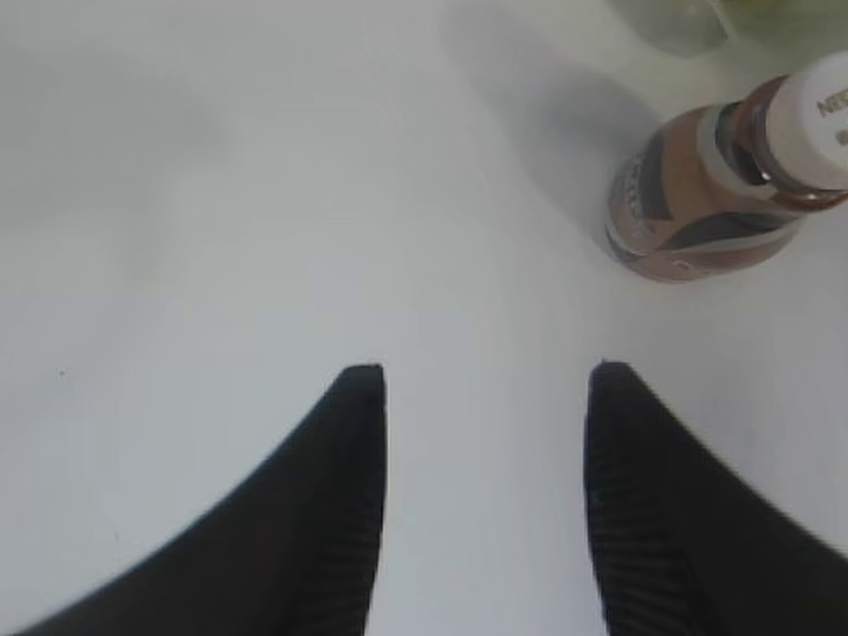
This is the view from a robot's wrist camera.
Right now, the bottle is 0.142 meters from the gripper tips.
